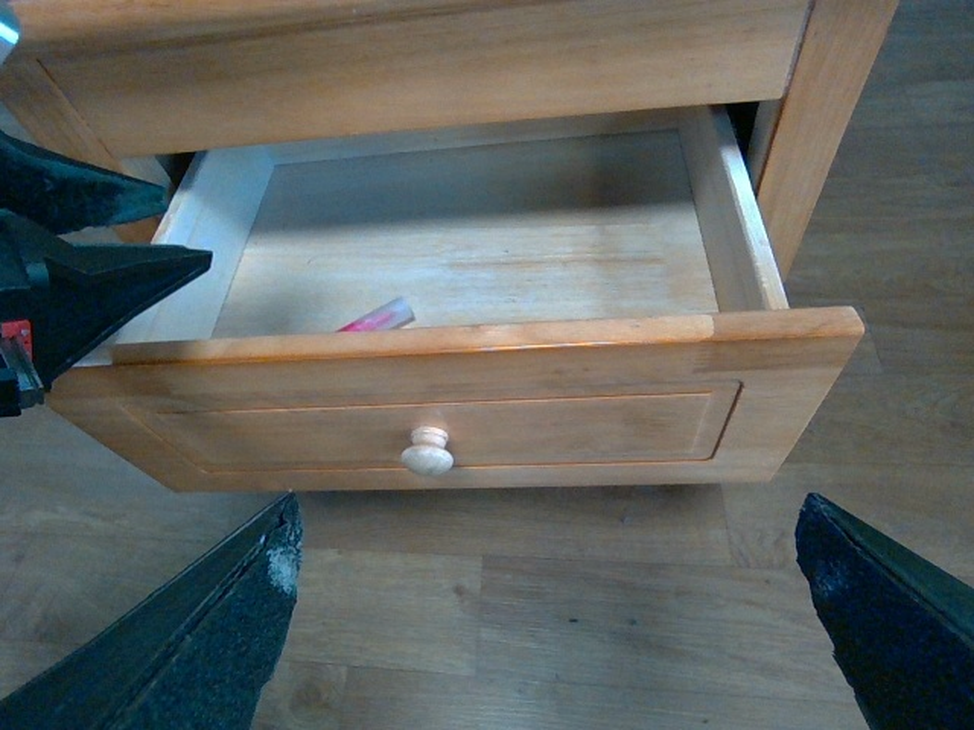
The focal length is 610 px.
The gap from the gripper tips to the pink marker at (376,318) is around 30.7 cm.
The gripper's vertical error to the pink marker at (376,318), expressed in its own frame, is 9.6 cm down.
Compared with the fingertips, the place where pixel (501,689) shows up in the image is lower.
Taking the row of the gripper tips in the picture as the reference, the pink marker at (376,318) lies above it.
